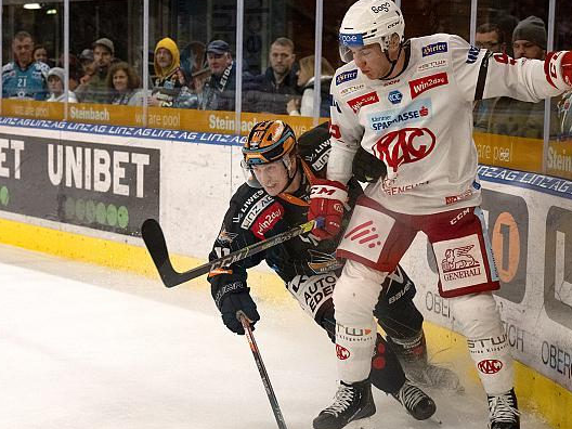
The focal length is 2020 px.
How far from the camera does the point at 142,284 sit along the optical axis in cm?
1119

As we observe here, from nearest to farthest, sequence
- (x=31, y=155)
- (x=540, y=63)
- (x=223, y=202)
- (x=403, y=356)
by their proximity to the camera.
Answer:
(x=540, y=63) → (x=403, y=356) → (x=223, y=202) → (x=31, y=155)

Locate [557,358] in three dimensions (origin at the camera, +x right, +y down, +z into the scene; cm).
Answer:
(85, 45, 636)

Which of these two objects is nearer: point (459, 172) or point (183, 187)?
point (459, 172)

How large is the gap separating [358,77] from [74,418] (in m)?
1.51

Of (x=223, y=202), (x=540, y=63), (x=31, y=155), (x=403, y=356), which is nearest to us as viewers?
(x=540, y=63)

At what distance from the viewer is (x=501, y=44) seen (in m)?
7.89

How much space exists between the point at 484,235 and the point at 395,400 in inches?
40.9

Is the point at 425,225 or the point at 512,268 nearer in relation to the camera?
the point at 425,225

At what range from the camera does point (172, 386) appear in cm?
732

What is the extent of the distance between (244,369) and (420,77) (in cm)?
239

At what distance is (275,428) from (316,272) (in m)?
0.55

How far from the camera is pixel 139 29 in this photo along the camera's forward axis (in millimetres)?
12546

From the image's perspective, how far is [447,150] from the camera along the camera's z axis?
18.9ft

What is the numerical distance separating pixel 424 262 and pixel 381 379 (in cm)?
190

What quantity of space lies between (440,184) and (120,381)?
2.06 m

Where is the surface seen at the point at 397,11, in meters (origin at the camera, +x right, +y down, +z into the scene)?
(0.31, -0.56, 5.59)

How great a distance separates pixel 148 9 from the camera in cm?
1234

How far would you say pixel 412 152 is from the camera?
18.9 ft

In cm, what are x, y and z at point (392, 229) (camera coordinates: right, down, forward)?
(32, 4, 599)

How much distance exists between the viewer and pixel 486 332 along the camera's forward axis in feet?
18.7

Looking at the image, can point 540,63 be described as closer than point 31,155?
Yes

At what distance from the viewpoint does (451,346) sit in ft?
25.5
